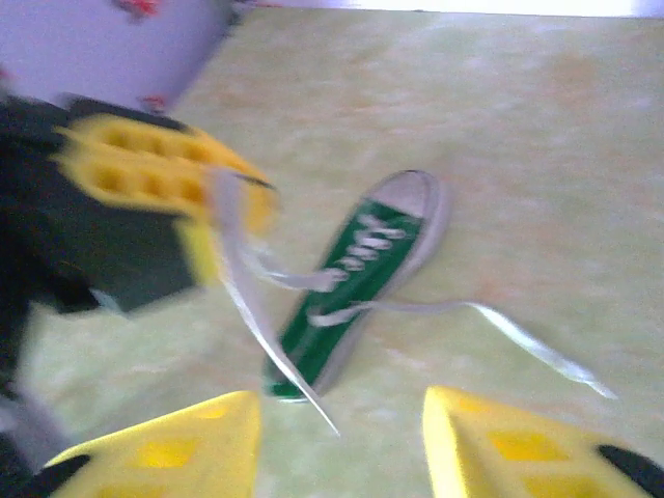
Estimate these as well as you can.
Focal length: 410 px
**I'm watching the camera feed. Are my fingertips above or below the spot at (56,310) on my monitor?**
below

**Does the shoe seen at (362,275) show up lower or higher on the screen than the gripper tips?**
higher

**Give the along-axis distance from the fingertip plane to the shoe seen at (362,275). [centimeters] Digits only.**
25.9

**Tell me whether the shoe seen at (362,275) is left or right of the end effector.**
right

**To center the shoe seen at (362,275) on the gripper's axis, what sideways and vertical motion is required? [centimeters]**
2.3 to the right, 10.5 down

